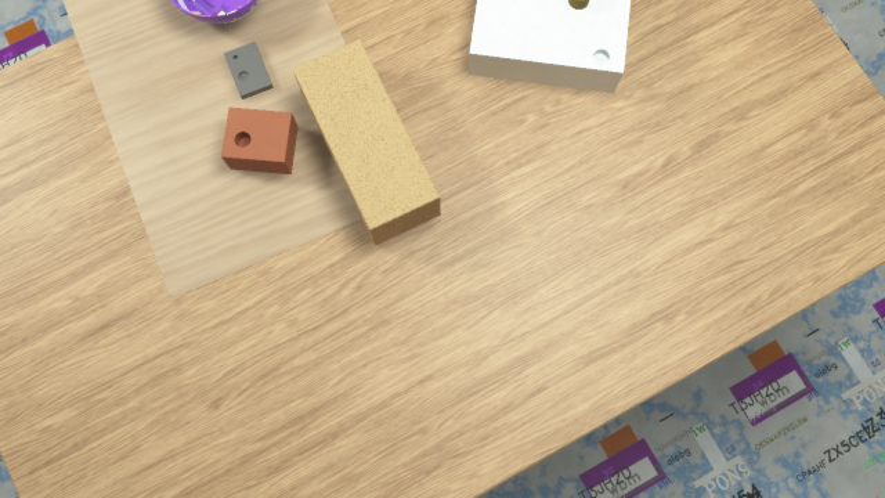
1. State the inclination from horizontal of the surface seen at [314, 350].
0 deg
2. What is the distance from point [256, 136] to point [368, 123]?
5 inches
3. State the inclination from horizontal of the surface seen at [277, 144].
0 deg
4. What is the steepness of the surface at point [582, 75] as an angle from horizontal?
90 deg
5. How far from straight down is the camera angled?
13 deg
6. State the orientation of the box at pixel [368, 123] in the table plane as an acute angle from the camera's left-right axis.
64 deg
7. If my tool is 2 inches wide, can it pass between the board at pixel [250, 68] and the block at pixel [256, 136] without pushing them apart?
No
